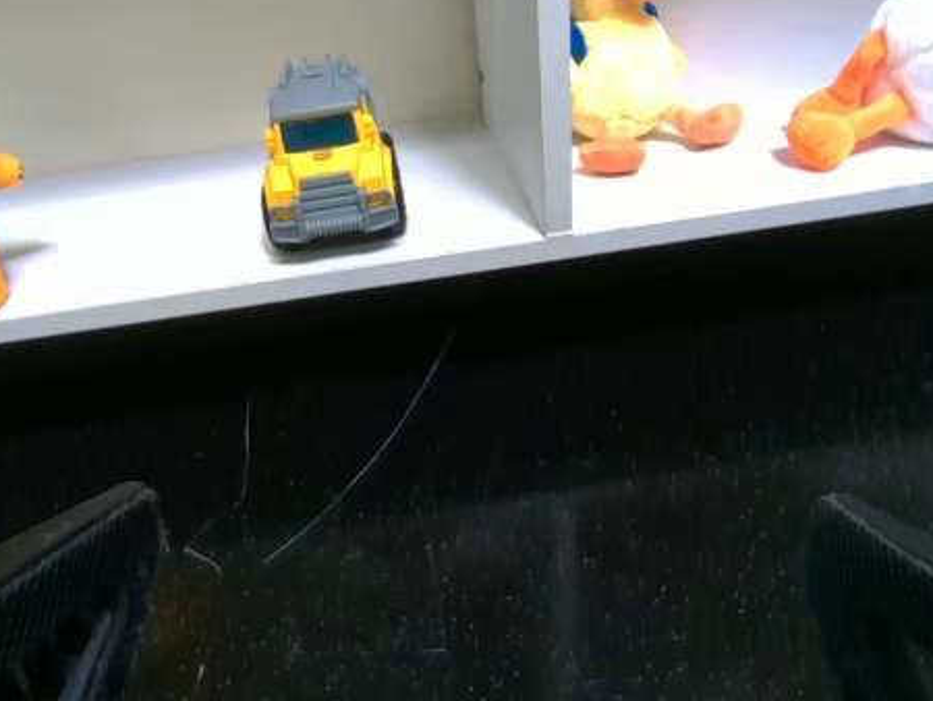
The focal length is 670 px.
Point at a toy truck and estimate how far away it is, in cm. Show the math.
Location: (334, 195)
Opposite edges: (315, 62), (337, 237)
Span in the image = √((337 - 315)² + (237 - 62)²) = 176 px
Physical span ≈ 7.9 cm
Depth = focal length · physical span / span in the image = 670 · 7.9 / 176 = 30.1 cm
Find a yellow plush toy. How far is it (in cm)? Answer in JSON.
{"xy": [629, 65], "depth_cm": 34.9}
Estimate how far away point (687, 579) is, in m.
0.257
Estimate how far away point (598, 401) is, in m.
0.349
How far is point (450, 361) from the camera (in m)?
0.391
